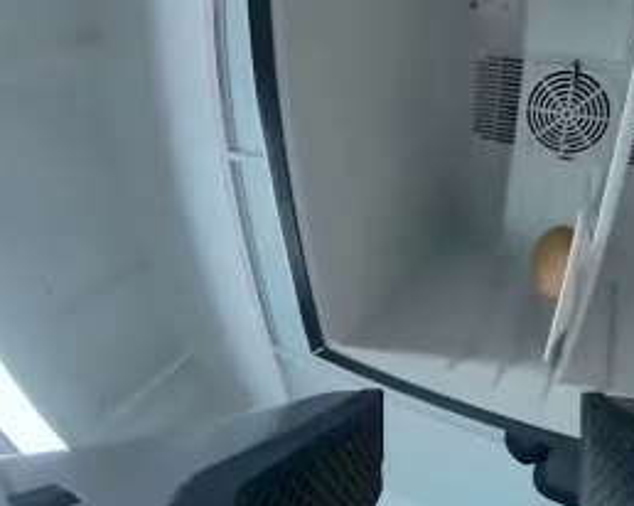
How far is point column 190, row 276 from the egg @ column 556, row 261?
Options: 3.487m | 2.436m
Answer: 2.436m
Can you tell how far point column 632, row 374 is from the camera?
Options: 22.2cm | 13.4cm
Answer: 22.2cm
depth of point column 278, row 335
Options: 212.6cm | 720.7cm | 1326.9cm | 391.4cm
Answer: 212.6cm
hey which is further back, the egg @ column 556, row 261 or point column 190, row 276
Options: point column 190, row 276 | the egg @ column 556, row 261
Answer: point column 190, row 276
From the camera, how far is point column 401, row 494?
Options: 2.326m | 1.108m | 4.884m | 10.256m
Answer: 2.326m
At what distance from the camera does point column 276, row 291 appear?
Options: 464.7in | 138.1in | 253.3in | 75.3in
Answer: 75.3in
